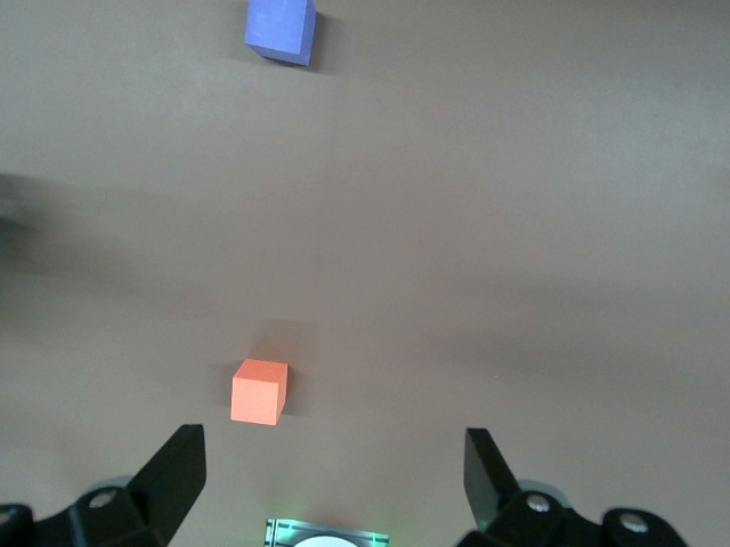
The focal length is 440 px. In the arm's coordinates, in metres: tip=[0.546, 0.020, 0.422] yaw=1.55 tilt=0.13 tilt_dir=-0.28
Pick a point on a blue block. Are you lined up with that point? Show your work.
Blue block: pixel (280, 25)
Going straight down, the gripper lands at: (366, 244)
Offset right in the image ≈ -0.086 m
Offset up in the image ≈ 0.243 m
Image right, in the arm's axes = (cos(yaw), sin(yaw)) = (cos(1.55), sin(1.55)) = (0.021, 1.000)
Image up, in the arm's axes = (-sin(yaw), cos(yaw)) = (-1.000, 0.021)
Move = offset right · image right + offset up · image up = -0.086 · (0.021, 1.000) + 0.243 · (-1.000, 0.021) = (-0.245, -0.081) m
Target = tip + move = (0.546, 0.020) + (-0.245, -0.081) = (0.301, -0.061) m
Distance to move = √((-0.245)² + (-0.081)²) = 0.258 m
Lined up (within 0.02 m)? 0.258 ≥ 0.02, so no
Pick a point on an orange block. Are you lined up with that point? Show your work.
Orange block: pixel (259, 381)
Going straight down, the gripper lands at: (366, 244)
Offset right in the image ≈ -0.138 m
Offset up in the image ≈ -0.170 m
Image right, in the arm's axes = (cos(yaw), sin(yaw)) = (cos(1.55), sin(1.55)) = (0.021, 1.000)
Image up, in the arm's axes = (-sin(yaw), cos(yaw)) = (-1.000, 0.021)
Move = offset right · image right + offset up · image up = -0.138 · (0.021, 1.000) + (-0.170) · (-1.000, 0.021) = (0.167, -0.142) m
Target = tip + move = (0.546, 0.020) + (0.167, -0.142) = (0.713, -0.122) m
Distance to move = √(0.167² + (-0.142)²) = 0.219 m
Lined up (within 0.02 m)? 0.219 ≥ 0.02, so no
